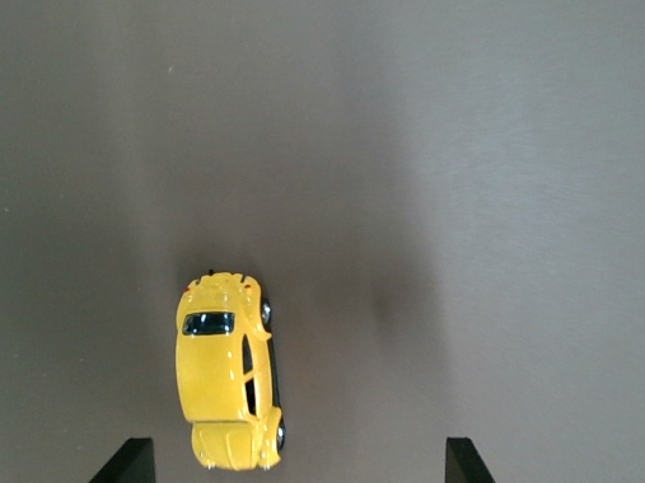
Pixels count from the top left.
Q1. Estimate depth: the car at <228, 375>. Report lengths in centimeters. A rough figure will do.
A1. 23

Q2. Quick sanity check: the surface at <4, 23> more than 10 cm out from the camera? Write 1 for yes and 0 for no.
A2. 1

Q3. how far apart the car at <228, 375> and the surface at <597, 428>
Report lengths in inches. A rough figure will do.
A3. 7

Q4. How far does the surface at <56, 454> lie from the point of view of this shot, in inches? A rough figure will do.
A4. 12

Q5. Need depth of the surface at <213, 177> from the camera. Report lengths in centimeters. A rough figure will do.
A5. 26

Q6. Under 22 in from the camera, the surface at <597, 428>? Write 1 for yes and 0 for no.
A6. 1

